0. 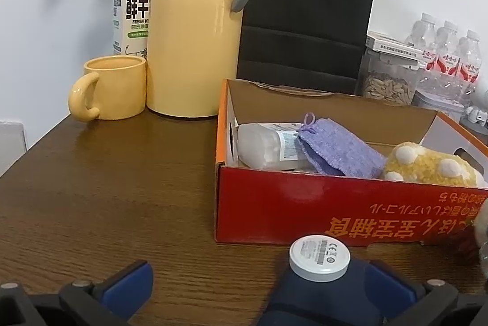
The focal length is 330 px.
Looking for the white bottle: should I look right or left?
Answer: Right.
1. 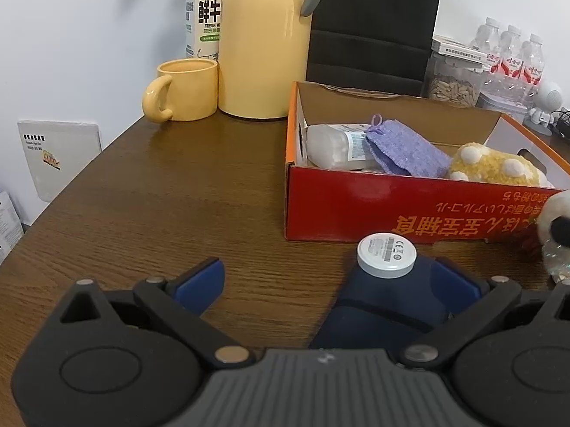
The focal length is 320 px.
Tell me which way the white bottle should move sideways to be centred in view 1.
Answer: Left.
